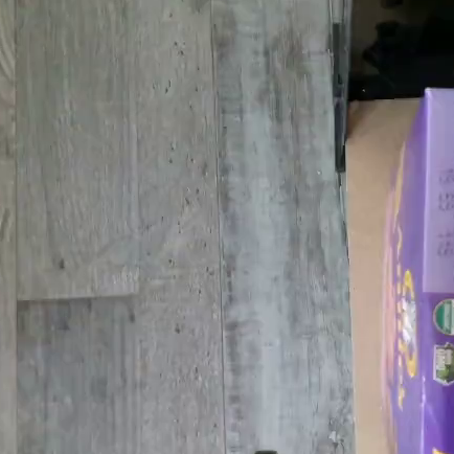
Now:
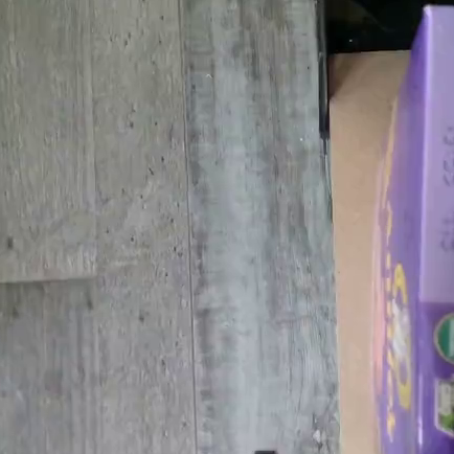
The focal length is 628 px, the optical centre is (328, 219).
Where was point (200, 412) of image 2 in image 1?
[228, 415]
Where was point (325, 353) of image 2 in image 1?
[340, 362]
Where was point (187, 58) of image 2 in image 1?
[220, 103]
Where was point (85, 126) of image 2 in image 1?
[130, 161]
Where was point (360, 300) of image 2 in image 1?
[372, 312]
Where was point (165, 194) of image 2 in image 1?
[199, 221]
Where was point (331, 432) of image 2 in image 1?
[345, 432]
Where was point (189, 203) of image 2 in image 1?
[220, 229]
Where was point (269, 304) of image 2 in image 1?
[290, 319]
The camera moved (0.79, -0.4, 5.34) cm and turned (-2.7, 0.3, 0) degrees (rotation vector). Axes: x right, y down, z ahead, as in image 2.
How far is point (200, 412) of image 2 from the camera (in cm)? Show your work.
Match in image 1: (228, 415)
Lens distortion: small
With the camera's turn undone = (228, 415) rotated by (2.7, -0.3, 0) degrees = (226, 383)
Parallax in y = 383 − 412 = -29 px
Pixels from centre = 383 − 219 = 164 px
Depth = (focal length × move down − pixels from centre × move ahead) / parallax = (628 × (-0.4) − 164 × 5.34) / (-29) = (-251.2 − 875.76) / (-29) = -1126.96 / (-29) = 38.9 cm
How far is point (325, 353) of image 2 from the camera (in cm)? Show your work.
Match in image 1: (340, 362)
Lens distortion: small
With the camera's turn undone = (340, 362) rotated by (2.7, -0.3, 0) degrees = (337, 331)
Parallax in y = 331 − 353 = -22 px
Pixels from centre = 331 − 219 = 112 px
Depth = (focal length × move down − pixels from centre × move ahead) / parallax = (628 × (-0.4) − 112 × 5.34) / (-22) = (-251.2 − 598.08) / (-22) = -849.28 / (-22) = 38.6 cm
